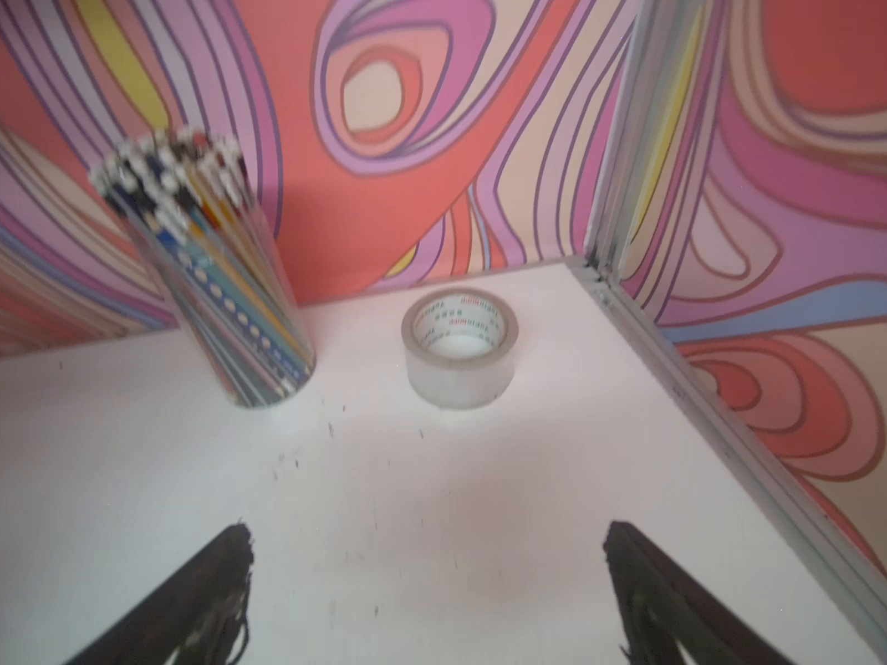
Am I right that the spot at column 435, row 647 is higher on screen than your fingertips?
No.
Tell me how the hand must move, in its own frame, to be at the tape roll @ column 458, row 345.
Move the gripper 2.4 cm right, 8.5 cm down and 25.6 cm forward.
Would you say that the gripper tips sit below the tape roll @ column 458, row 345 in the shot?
Yes.
